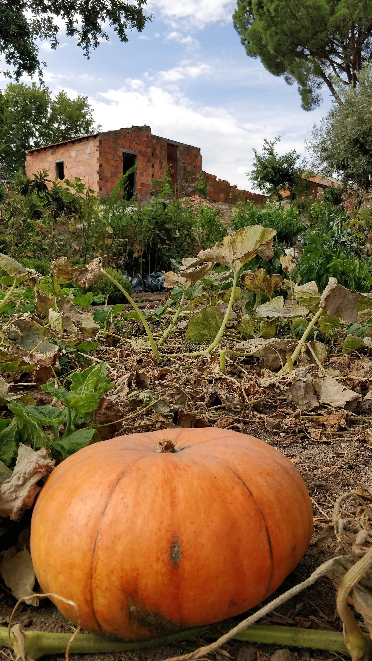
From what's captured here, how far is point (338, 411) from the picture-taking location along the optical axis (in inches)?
77.4

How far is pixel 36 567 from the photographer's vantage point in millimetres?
892

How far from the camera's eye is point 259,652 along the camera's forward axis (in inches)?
31.4

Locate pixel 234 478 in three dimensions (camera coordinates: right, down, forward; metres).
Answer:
(0.09, 0.29, 0.90)

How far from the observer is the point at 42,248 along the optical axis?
6676mm

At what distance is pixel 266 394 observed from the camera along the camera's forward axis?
212 cm

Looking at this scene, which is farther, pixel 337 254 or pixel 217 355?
pixel 337 254

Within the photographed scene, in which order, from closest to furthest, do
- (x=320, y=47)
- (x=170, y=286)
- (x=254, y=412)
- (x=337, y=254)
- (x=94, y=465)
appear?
(x=94, y=465) < (x=254, y=412) < (x=170, y=286) < (x=337, y=254) < (x=320, y=47)

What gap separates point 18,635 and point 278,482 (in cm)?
53

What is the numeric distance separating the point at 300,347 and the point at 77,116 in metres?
36.5

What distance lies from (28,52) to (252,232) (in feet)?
47.5

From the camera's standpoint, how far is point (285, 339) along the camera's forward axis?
2.38 metres

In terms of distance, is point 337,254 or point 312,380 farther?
point 337,254

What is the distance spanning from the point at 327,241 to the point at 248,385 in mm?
3411

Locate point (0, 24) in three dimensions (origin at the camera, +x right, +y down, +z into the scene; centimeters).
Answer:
(-499, -821, 1249)

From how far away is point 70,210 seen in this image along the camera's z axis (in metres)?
7.09

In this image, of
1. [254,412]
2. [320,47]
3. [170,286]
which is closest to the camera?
[254,412]

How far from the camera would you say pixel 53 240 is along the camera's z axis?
628 cm

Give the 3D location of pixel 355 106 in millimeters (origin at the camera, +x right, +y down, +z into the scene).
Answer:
(6688, -8862, 18422)

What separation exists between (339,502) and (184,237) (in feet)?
23.6

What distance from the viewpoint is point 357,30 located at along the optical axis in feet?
73.5

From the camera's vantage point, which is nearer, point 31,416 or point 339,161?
point 31,416

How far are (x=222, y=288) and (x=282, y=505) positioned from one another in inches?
132
